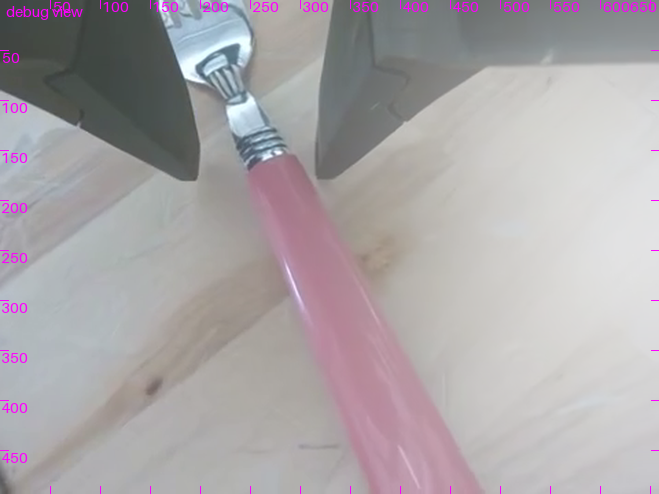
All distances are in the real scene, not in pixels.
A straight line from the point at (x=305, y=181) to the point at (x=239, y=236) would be 2 cm long.
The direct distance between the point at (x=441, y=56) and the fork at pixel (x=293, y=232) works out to 5 cm.
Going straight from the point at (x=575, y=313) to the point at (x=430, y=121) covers 5 cm.
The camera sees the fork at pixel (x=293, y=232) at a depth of 9 cm.
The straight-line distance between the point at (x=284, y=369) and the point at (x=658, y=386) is 7 cm.
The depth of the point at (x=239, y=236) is 9 cm.
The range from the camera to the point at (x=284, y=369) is 8 cm.
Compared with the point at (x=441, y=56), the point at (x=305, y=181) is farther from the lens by 5 cm.
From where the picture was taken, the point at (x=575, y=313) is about 9 cm away.
